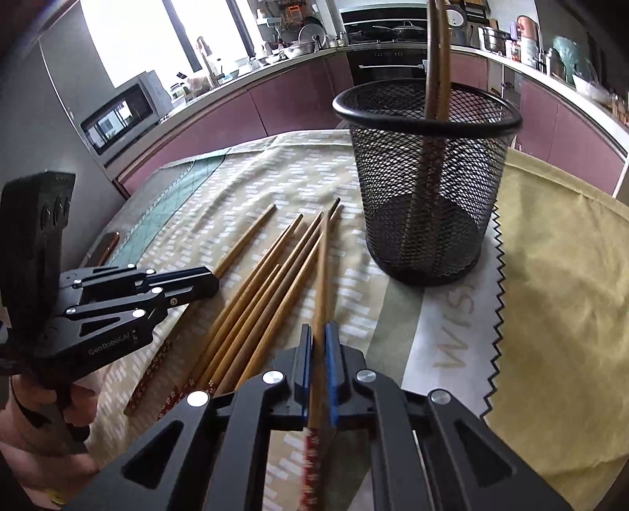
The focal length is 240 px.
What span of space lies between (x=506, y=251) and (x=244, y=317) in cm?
18.6

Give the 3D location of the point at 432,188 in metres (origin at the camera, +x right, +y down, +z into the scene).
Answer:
(0.047, -0.034, 0.085)

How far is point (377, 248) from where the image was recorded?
0.146 metres

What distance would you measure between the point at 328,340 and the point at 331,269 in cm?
6.2

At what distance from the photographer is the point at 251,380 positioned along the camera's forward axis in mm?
78

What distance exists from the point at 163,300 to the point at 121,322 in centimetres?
3.9

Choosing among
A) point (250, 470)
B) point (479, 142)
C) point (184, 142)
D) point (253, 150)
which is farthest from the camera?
point (184, 142)

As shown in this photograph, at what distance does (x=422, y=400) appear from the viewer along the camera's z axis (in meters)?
0.071

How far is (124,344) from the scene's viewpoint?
0.092 meters

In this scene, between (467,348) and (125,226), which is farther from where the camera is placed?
(125,226)

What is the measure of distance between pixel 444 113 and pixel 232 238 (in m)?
0.189

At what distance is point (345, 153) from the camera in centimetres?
24.2

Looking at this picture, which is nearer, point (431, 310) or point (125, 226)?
point (431, 310)

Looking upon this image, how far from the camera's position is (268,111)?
3.381 ft

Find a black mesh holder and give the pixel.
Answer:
(426, 184)

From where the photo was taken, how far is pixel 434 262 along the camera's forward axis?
0.398 ft

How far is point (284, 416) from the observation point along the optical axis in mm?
68

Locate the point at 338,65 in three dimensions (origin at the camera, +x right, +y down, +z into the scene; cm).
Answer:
(19.8, -187.9, 158.4)
